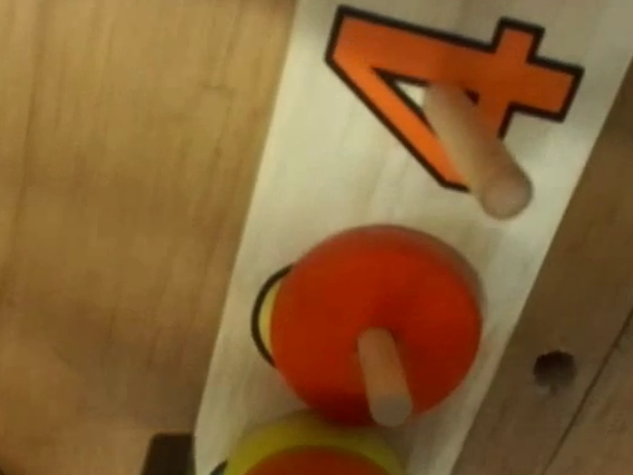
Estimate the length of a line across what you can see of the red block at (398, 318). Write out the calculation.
Actual size ≈ 3.8 cm
Endpoints: (268, 337), (479, 307)
Size in pixels = √((479 − 268)² + (337 − 307)²) = 213 px
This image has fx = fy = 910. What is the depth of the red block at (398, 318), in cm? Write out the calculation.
Depth = focal length × actual size ÷ size in pixels = 910 × 3.8 ÷ 213 = 16.2 cm
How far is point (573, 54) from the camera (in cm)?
15.5
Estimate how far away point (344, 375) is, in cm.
17.0
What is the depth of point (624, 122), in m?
0.163
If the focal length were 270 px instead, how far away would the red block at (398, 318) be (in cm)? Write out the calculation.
Depth = focal length × actual size ÷ size in pixels = 270 × 3.8 ÷ 213 = 4.8 cm
